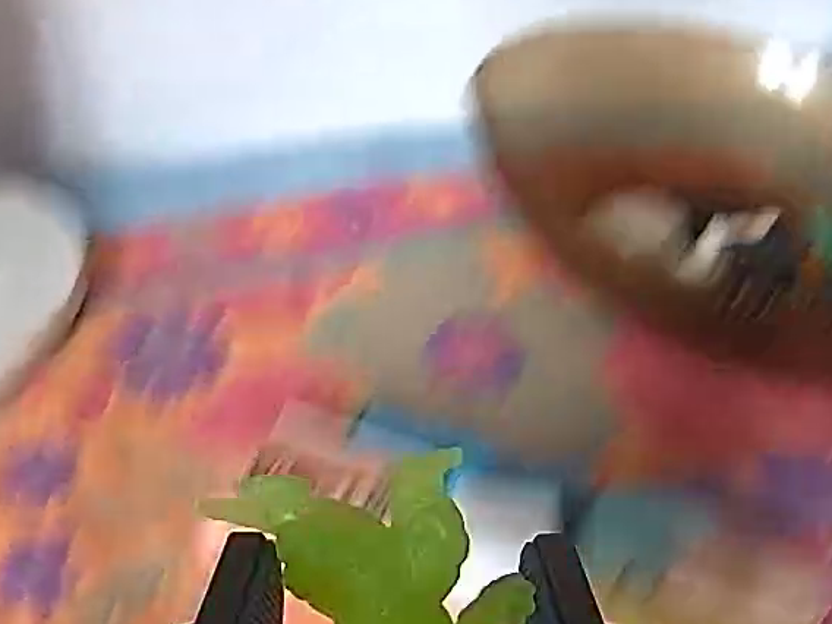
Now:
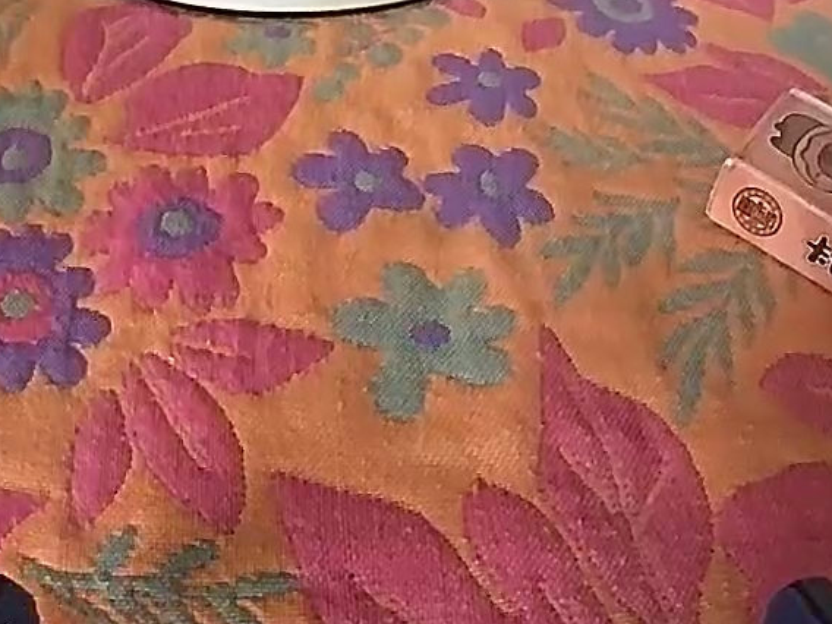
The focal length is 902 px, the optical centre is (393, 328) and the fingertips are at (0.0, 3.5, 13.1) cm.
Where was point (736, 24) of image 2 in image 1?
[269, 335]
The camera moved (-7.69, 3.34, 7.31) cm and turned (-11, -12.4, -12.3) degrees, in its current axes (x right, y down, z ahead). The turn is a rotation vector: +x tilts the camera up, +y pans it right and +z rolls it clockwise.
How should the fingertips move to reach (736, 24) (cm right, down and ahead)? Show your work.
Same point in image 1: (269, 335)
Lens distortion: too large to triangulate
Depth: about 26.4 cm
Right of the camera: about 11.0 cm
Down from the camera: about -9.8 cm
From the fingertips = (right, down, depth) - fingertips = (11.0, -9.8, 26.4) - (0.0, 3.5, 13.1) = (11.0, -13.3, 13.3) cm
Is that point where the fingertips would close? no
